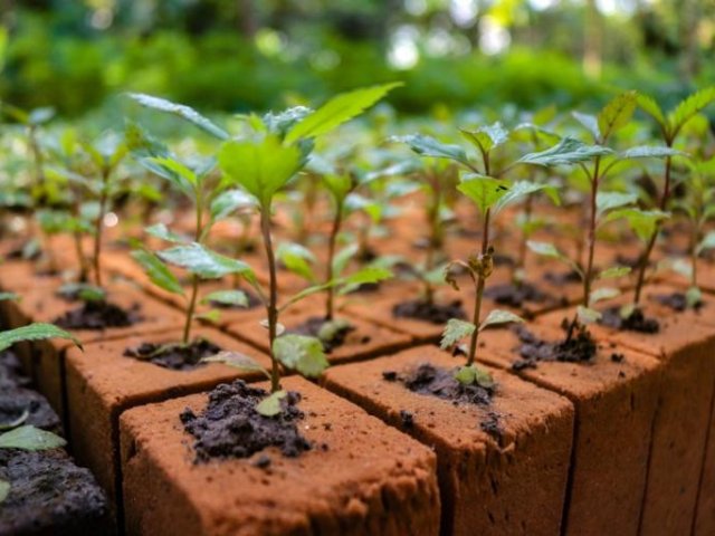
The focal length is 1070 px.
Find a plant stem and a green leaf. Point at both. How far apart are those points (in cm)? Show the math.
Plant stem: pixel (272, 292), depth ≈ 35.5 cm
Green leaf: pixel (339, 112), depth ≈ 33.7 cm
Gap in the image plane ≈ 6.1 cm
Depth gap = 35.5 - 33.7 = 1.8 cm
Distance = √(gap in the image plane² + depth gap²) = √(6.1² + 1.8²) = 6.4 cm
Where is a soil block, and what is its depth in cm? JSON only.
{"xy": [131, 389], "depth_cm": 39.5}
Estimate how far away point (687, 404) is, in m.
0.47
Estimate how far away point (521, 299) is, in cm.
53.1
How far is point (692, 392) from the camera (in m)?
0.47
